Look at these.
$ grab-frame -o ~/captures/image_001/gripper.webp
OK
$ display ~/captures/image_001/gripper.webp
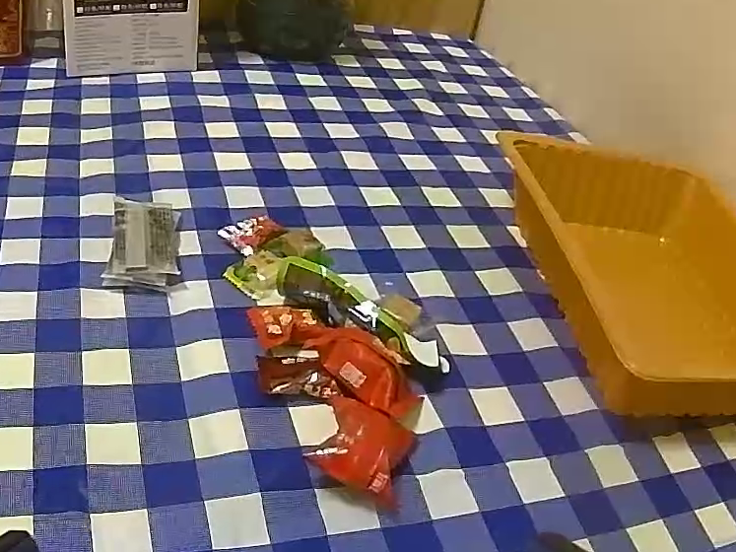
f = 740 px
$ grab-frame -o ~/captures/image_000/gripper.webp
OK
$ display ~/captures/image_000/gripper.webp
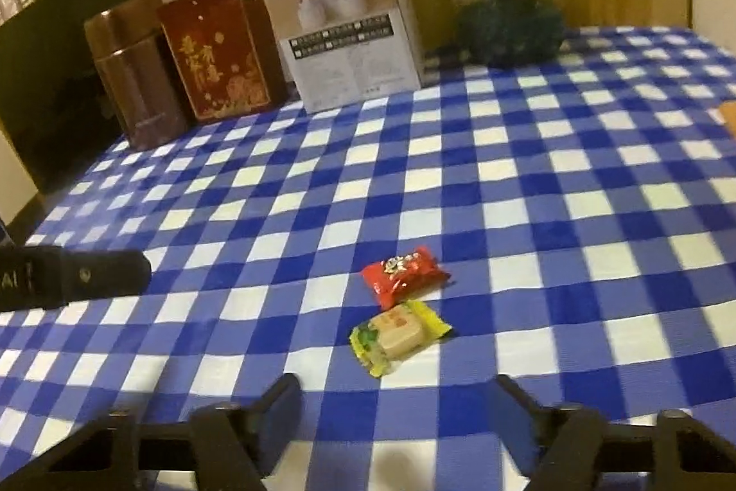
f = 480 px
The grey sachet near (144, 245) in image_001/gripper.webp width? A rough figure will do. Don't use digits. Four centimetres.
